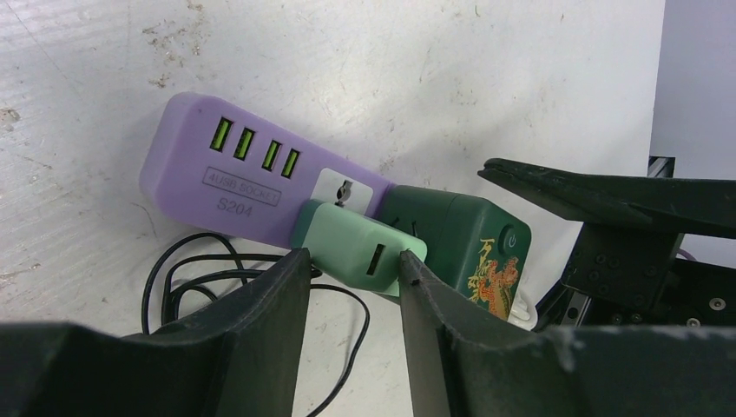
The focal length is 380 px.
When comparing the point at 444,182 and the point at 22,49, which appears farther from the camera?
the point at 444,182

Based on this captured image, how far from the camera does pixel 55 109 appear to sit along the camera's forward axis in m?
0.13

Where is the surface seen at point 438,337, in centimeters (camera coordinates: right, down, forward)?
(1.2, 2.1, 6.4)

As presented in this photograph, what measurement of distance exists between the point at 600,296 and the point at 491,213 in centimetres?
8.6

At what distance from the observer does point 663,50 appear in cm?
50.8

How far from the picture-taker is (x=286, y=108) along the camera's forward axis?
18.5cm

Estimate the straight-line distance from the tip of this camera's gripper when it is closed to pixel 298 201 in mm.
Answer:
38

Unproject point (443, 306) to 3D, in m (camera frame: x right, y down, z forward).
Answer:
(0.018, 0.022, 0.087)

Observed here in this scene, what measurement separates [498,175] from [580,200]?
3.8cm

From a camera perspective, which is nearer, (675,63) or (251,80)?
(251,80)

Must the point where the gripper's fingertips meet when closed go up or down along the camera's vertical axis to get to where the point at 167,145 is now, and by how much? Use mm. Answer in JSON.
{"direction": "up", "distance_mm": 41}

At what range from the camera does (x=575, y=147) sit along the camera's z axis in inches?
14.96

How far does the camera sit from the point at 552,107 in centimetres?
33.5

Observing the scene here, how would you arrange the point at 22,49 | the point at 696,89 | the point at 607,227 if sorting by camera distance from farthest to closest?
1. the point at 696,89
2. the point at 607,227
3. the point at 22,49

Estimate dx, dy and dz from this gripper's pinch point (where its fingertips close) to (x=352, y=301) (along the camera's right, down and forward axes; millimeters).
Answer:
(-4, 41, 97)

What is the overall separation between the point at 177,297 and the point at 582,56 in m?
0.38

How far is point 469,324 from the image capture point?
75 mm

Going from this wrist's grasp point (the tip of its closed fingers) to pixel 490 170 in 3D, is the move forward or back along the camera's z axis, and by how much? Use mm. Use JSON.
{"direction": "forward", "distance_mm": 35}

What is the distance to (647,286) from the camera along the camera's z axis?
0.17m

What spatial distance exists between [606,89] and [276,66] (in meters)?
0.37

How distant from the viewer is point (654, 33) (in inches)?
16.92

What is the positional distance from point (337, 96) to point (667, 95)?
0.57 metres

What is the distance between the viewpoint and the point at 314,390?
0.808ft

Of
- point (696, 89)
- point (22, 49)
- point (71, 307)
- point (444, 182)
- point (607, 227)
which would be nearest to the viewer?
point (22, 49)

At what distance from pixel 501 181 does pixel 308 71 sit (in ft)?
0.36

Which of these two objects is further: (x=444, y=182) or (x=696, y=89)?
(x=696, y=89)

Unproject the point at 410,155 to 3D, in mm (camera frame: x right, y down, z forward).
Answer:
(29, -38, 243)
